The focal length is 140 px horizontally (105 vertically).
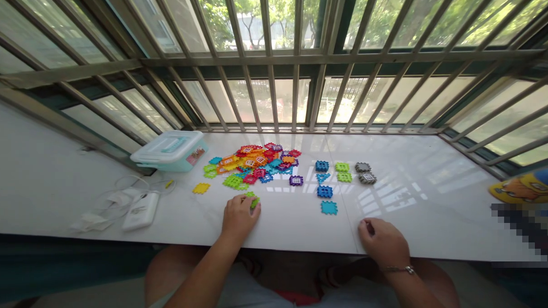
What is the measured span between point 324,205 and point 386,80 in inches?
375.88

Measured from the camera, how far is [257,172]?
58.1 cm

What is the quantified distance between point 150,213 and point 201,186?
0.172 metres

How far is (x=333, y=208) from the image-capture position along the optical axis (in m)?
0.443

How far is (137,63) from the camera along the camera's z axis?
1.824 ft

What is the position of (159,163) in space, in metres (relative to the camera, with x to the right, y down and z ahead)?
(-0.399, 0.046, 0.525)

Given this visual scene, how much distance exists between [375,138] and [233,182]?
2.696 ft

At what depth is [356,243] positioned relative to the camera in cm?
36.4

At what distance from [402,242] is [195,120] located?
3.776 feet

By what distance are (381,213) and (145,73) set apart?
7.584ft

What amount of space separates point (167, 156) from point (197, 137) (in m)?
0.149

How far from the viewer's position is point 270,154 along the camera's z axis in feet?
2.166

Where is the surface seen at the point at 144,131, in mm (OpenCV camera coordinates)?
(-1114, -262, 1308)

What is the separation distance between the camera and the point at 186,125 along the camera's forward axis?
0.867m

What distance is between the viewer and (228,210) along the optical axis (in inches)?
16.91

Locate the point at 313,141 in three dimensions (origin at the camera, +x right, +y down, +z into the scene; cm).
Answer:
(27.5, -11.0, 93.6)

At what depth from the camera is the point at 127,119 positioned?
1.193 meters

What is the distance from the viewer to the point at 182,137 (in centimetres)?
64.8
